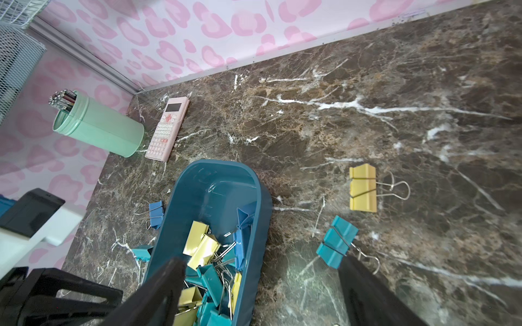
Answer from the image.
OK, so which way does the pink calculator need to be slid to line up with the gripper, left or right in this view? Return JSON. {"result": "right"}
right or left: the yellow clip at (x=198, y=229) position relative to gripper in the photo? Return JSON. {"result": "left"}
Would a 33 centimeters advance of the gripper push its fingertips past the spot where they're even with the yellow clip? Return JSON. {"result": true}
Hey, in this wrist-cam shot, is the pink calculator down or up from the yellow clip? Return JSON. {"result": "up"}
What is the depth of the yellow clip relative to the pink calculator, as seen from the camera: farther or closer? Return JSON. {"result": "closer"}
